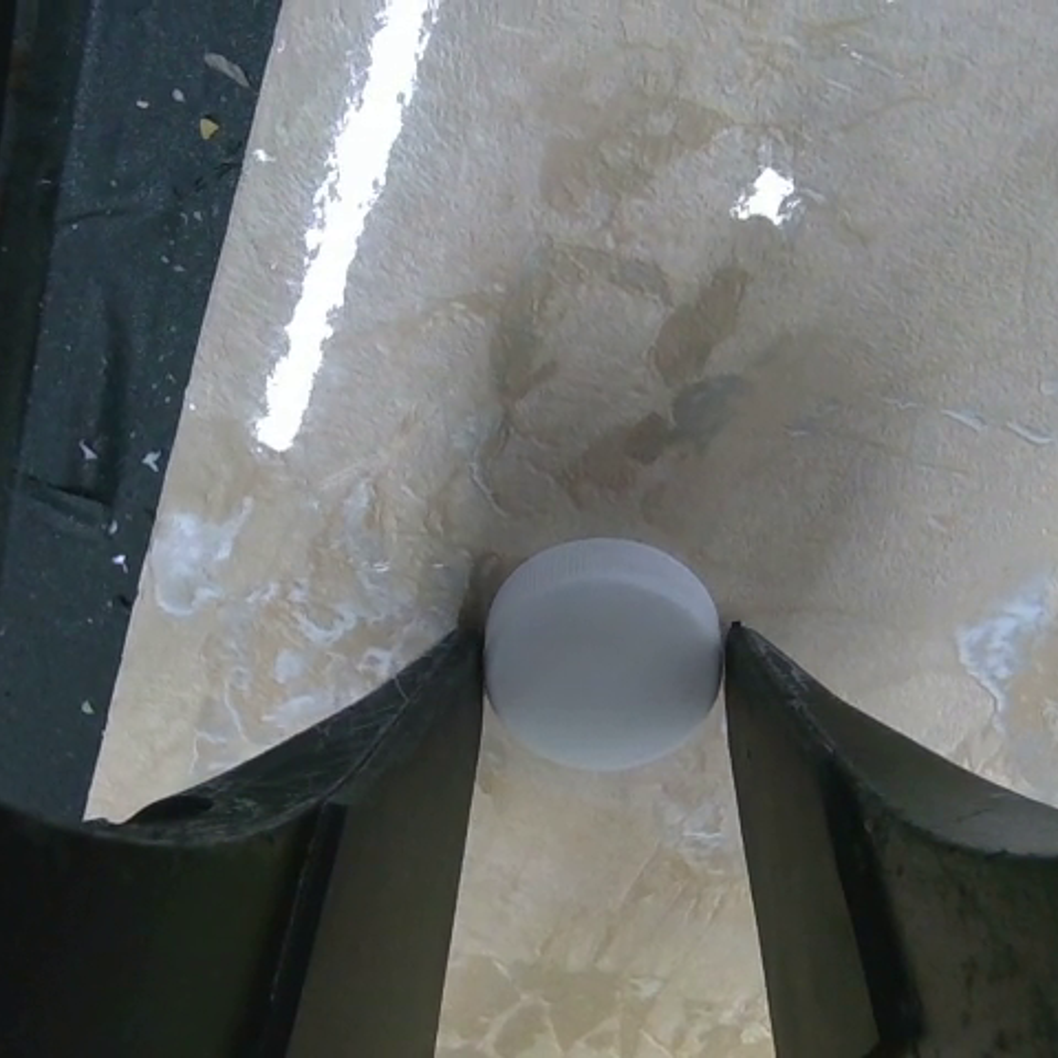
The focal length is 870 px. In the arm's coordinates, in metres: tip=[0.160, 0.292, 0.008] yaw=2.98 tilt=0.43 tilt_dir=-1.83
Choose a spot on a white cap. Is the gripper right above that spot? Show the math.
White cap: at (602, 655)
Going straight down, the gripper lands at: (600, 646)
Gap right in the picture ≈ 0.000 m
Gap up in the picture ≈ 0.005 m
Picture right, in the arm's axes = (cos(yaw), sin(yaw)) = (cos(2.98), sin(2.98)) = (-0.987, 0.161)
Picture up, in the arm's axes = (-sin(yaw), cos(yaw)) = (-0.161, -0.987)
Move = gap right × picture right + gap up × picture up = 0.000 × (-0.987, 0.161) + 0.005 × (-0.161, -0.987) = (-0.001, -0.005) m
New position = tip + move = (0.160, 0.292) + (-0.001, -0.005) = (0.159, 0.287) m
Distance to move = √((-0.001)² + (-0.005)²) = 0.005 m
Lined up (within 0.02 m)? 0.005 < 0.02, so yes
